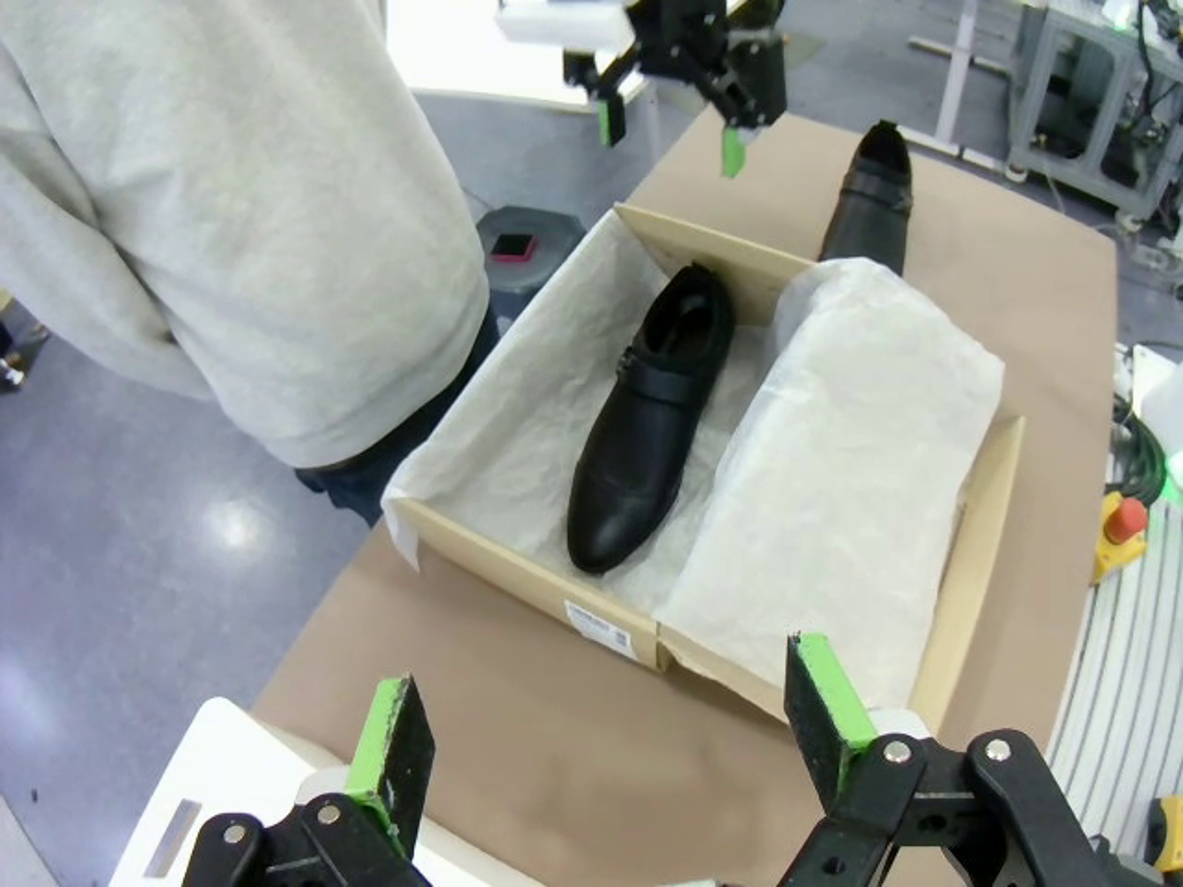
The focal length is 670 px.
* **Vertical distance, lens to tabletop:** 0.512 m.
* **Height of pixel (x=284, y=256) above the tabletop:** 0.180 m.
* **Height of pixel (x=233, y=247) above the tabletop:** 0.218 m.
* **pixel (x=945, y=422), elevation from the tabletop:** 0.064 m.
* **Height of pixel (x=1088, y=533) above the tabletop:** 0.000 m.
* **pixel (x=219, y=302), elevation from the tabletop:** 0.178 m.
